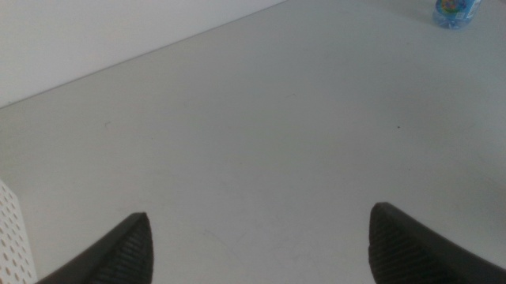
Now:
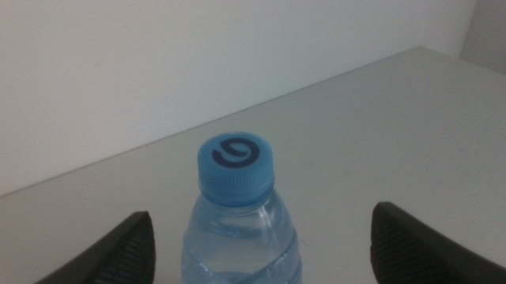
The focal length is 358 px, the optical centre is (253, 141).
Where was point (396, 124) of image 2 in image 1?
[373, 19]
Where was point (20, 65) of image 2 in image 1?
out of view
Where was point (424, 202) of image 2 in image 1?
[374, 73]
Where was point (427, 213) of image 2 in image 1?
[373, 80]
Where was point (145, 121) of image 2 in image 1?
[195, 18]
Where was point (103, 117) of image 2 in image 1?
[170, 16]
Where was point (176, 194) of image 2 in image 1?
[220, 68]
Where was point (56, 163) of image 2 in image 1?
[143, 48]
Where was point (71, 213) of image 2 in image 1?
[160, 78]
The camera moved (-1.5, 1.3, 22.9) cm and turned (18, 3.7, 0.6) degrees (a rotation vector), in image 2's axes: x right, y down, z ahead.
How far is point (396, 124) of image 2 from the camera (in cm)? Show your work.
Match in image 1: (373, 19)
Lens distortion: small
Corrected for the turn = (373, 19) rotated by (-18, -3.7, -0.6) degrees = (341, 136)
Disparity in x = 341 - 396 = -55 px
Pixels from centre = 341 - 253 = 88 px
Depth = (focal length × move right - pixels from centre × move ahead) / disparity = (358 × (-1.5) - 88 × 22.9) / (-55) = (-537 - 2015.2) / (-55) = -2552.2 / (-55) = 46.4 cm
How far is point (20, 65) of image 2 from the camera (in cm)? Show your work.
Match in image 1: out of view, so can't triangulate
Depth by eye ≈ 32.4 cm
